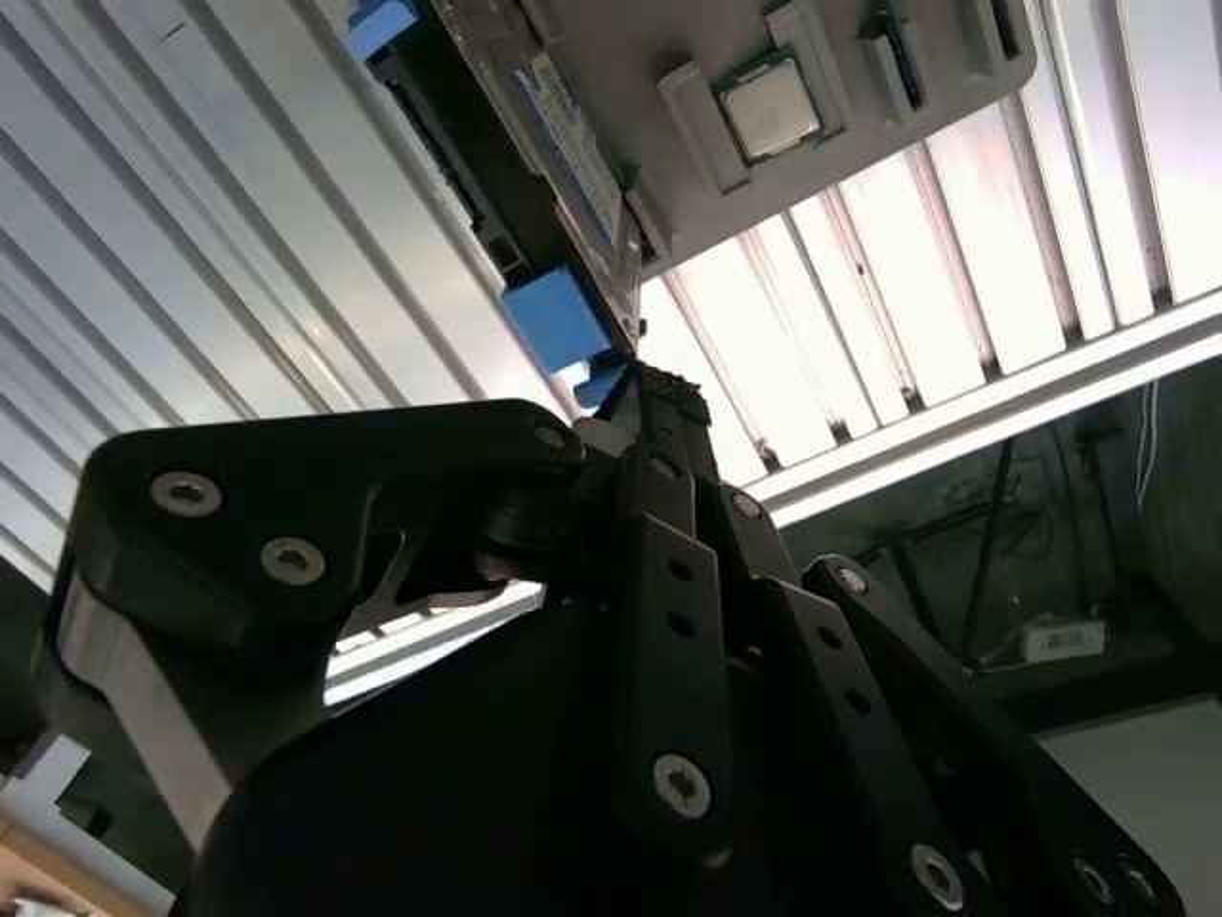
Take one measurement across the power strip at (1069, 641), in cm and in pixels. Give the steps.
True span: about 17.3 cm
Endpoints: (1022, 641), (1104, 641)
Span in the image = 1104 - 1022 = 82 px
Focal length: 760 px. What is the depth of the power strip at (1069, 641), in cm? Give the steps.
Depth = focal length * true span / span in the image = 760 * 17.3 / 82 = 160.3 cm
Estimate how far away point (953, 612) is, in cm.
148.7
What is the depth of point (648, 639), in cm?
8.0
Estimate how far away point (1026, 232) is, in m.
0.34
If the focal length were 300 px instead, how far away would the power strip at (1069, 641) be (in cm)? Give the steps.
Depth = focal length * true span / span in the image = 300 * 17.3 / 82 = 63.3 cm
